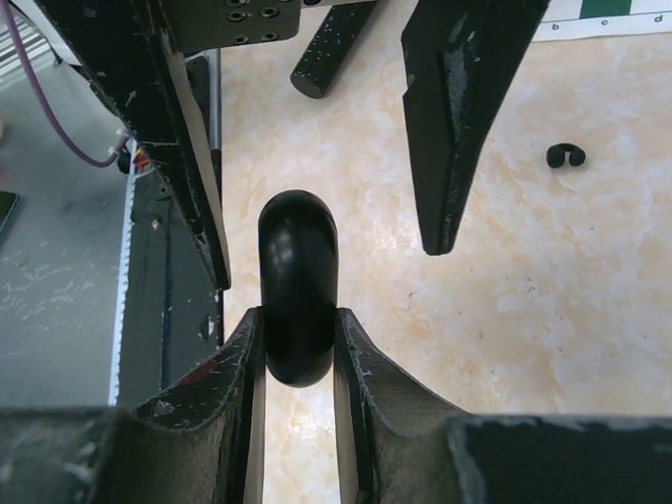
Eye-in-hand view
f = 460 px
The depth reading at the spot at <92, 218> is 551 mm.
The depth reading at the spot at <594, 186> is 353 mm.
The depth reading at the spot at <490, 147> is 396 mm.
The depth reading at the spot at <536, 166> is 375 mm.
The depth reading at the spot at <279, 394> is 82 mm.
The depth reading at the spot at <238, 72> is 558 mm.
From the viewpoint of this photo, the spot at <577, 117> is 378 mm away.
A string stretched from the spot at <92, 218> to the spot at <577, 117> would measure 524 mm.
